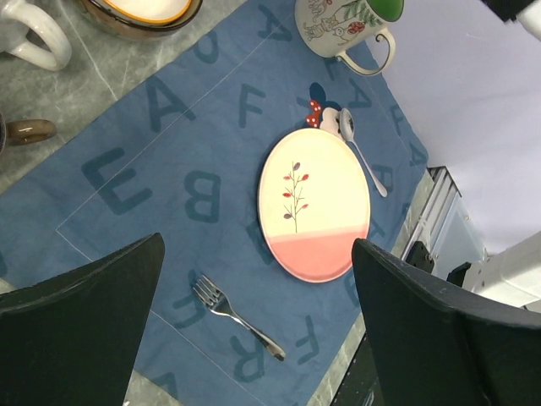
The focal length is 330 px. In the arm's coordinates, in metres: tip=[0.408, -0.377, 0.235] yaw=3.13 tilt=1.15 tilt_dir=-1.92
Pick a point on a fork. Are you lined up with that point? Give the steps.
Fork: at (213, 298)
Spot straight below the gripper: (135, 249)
Gap right in the picture ~ 0.086 m
Gap up in the picture ~ -0.050 m
Picture right, in the arm's axes = (cos(yaw), sin(yaw)) = (cos(3.13), sin(3.13)) = (-1.000, 0.012)
Picture up, in the arm's axes = (-sin(yaw), cos(yaw)) = (-0.012, -1.000)
Move = gap right * picture right + gap up * picture up = 0.086 * (-1.000, 0.012) + (-0.050) * (-0.012, -1.000) = (-0.085, 0.051) m
New position = tip + move = (0.408, -0.377) + (-0.085, 0.051) = (0.323, -0.326) m
Distance to move = sqrt((-0.085)**2 + 0.051**2) = 0.099 m
Lined up (within 0.02 m)? 0.099 >= 0.02, so no
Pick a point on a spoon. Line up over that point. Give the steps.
Spoon: at (347, 120)
Spot straight below the gripper: (135, 249)
Gap right in the picture ~ 0.289 m
Gap up in the picture ~ 0.200 m
Picture right, in the arm's axes = (cos(yaw), sin(yaw)) = (cos(3.13), sin(3.13)) = (-1.000, 0.012)
Picture up, in the arm's axes = (-sin(yaw), cos(yaw)) = (-0.012, -1.000)
Move = gap right * picture right + gap up * picture up = 0.289 * (-1.000, 0.012) + 0.200 * (-0.012, -1.000) = (-0.291, -0.197) m
New position = tip + move = (0.408, -0.377) + (-0.291, -0.197) = (0.117, -0.574) m
Distance to move = sqrt((-0.291)**2 + (-0.197)**2) = 0.351 m
Lined up already (within 0.02 m)? 0.351 >= 0.02, so no
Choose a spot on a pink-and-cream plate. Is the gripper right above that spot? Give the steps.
Pink-and-cream plate: at (314, 198)
Spot straight below the gripper: (135, 249)
Gap right in the picture ~ 0.230 m
Gap up in the picture ~ 0.076 m
Picture right, in the arm's axes = (cos(yaw), sin(yaw)) = (cos(3.13), sin(3.13)) = (-1.000, 0.012)
Picture up, in the arm's axes = (-sin(yaw), cos(yaw)) = (-0.012, -1.000)
Move = gap right * picture right + gap up * picture up = 0.230 * (-1.000, 0.012) + 0.076 * (-0.012, -1.000) = (-0.231, -0.073) m
New position = tip + move = (0.408, -0.377) + (-0.231, -0.073) = (0.177, -0.450) m
Distance to move = sqrt((-0.231)**2 + (-0.073)**2) = 0.242 m
Lined up (within 0.02 m)? 0.242 >= 0.02, so no
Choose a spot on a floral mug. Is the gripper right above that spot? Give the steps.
Floral mug: at (331, 25)
Spot straight below the gripper: (135, 249)
Gap right in the picture ~ 0.212 m
Gap up in the picture ~ 0.298 m
Picture right, in the arm's axes = (cos(yaw), sin(yaw)) = (cos(3.13), sin(3.13)) = (-1.000, 0.012)
Picture up, in the arm's axes = (-sin(yaw), cos(yaw)) = (-0.012, -1.000)
Move = gap right * picture right + gap up * picture up = 0.212 * (-1.000, 0.012) + 0.298 * (-0.012, -1.000) = (-0.216, -0.295) m
New position = tip + move = (0.408, -0.377) + (-0.216, -0.295) = (0.192, -0.672) m
Distance to move = sqrt((-0.216)**2 + (-0.295)**2) = 0.366 m
Lined up (within 0.02 m)? 0.366 >= 0.02, so no
